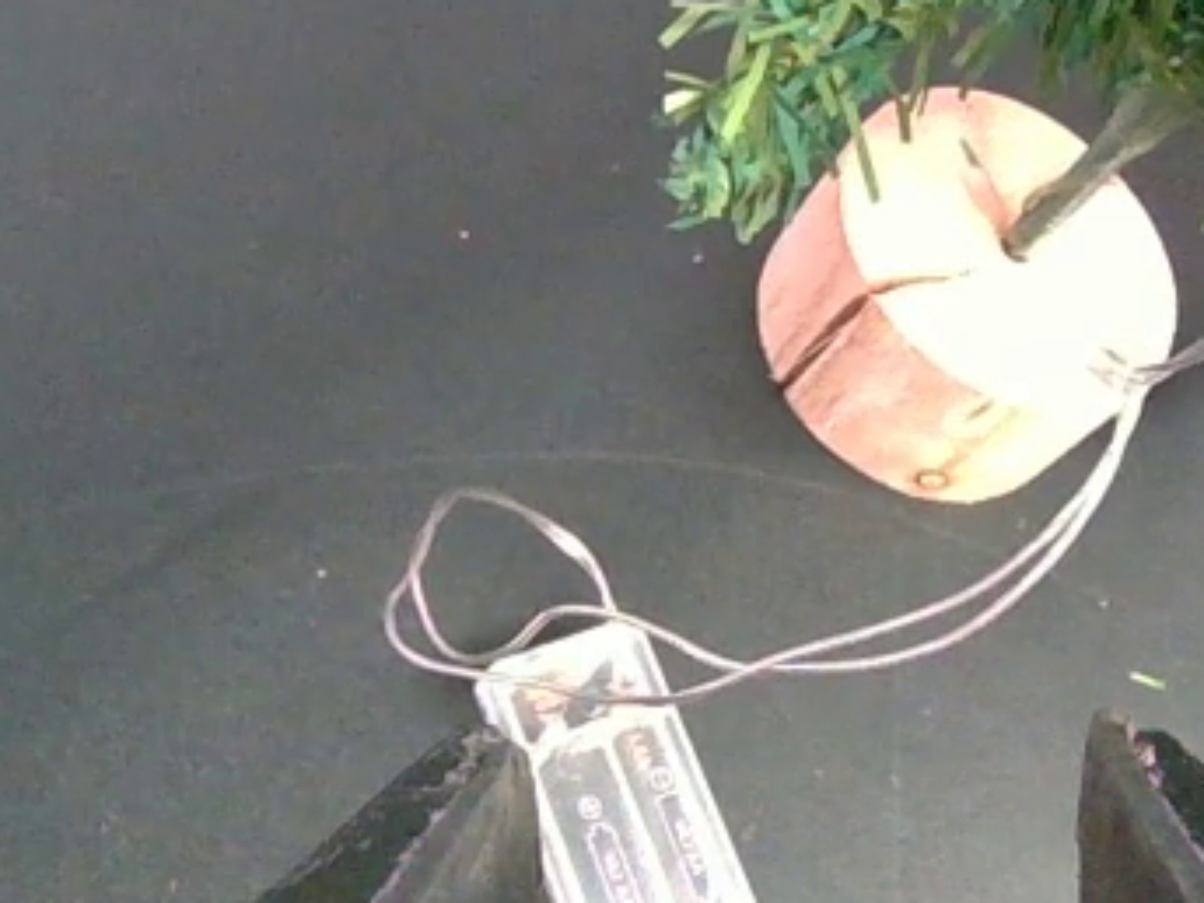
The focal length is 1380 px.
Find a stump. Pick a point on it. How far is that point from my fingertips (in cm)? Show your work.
Where the fingertips would meet: at (817, 801), depth ≈ 9.6 cm
Stump: at (932, 355), depth ≈ 30.1 cm
Ahead = object depth - fingertip depth = 30.1 - 9.6 = 20.5 cm
Right of the fingertips ≈ 2.6 cm
Down from the fingertips ≈ -2.7 cm
Total distance = √(ahead² + right² + down²) = √(20.5² + 2.6² + (-2.7)²) = 20.8 cm
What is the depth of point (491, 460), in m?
0.301
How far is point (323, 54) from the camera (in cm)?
33.8
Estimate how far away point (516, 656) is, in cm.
26.7
